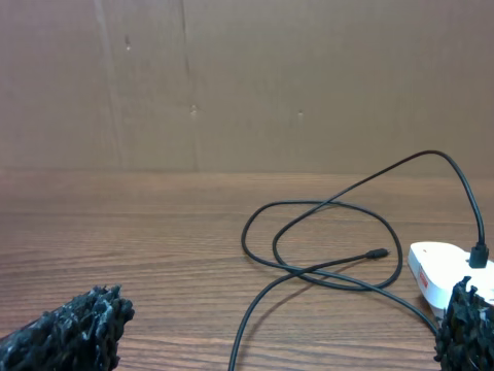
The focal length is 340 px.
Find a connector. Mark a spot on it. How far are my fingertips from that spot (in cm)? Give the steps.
Where the fingertips would meet: pixel (284, 306), depth: about 9.5 cm
Connector: pixel (479, 257), depth: about 29.7 cm
Forward = object depth - fingertip depth = 29.7 - 9.5 = 20.2 cm
Right of the fingertips: about 17.4 cm
Down from the fingertips: about 3.0 cm
Distance = sqrt(forward^2 + right^2 + down^2) = sqrt(20.2^2 + 17.4^2 + 3.0^2) = 26.8 cm
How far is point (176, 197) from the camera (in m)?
0.546
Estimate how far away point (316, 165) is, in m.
0.634
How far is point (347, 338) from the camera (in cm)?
30.3
